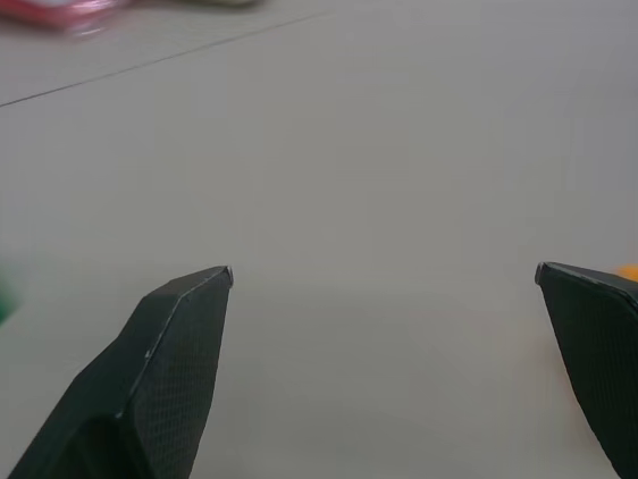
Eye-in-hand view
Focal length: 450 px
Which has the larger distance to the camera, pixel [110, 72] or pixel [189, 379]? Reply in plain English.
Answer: Pixel [110, 72] sits farther back.
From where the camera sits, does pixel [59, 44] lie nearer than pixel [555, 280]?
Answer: no
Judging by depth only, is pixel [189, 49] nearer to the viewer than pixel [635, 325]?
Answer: no
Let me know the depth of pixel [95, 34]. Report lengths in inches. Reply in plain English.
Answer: Its depth is about 11.9 in.
